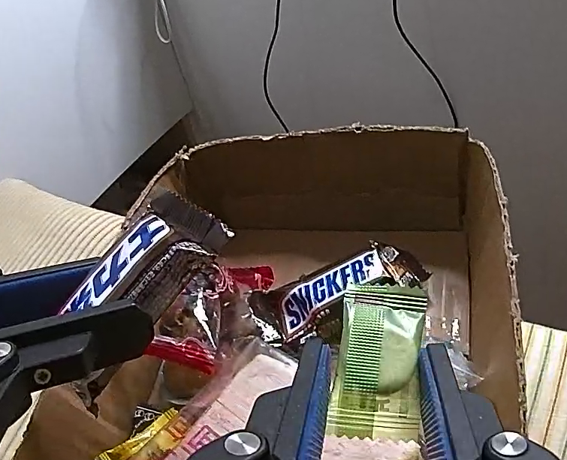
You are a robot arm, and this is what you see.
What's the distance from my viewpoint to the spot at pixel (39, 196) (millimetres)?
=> Around 408 millimetres
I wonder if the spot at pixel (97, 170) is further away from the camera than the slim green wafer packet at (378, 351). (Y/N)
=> Y
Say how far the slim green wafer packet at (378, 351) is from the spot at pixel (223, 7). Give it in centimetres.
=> Around 53.1 centimetres
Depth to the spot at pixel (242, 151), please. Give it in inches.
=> Around 10.0 inches
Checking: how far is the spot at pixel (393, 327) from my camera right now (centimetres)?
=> Around 12.5 centimetres
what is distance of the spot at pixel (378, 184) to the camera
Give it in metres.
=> Around 0.244 metres
